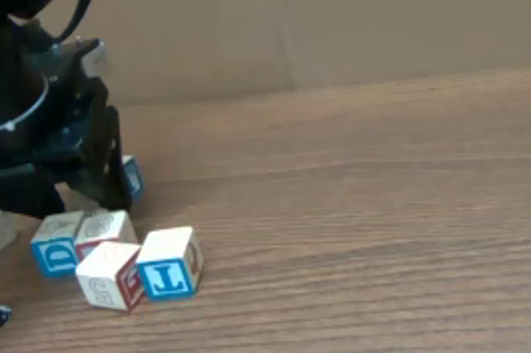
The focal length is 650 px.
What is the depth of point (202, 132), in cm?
60.7
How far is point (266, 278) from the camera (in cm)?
39.9
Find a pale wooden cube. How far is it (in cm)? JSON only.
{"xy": [106, 270], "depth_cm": 38.6}
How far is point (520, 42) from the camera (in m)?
0.602
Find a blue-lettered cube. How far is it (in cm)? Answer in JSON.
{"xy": [168, 260], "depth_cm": 38.5}
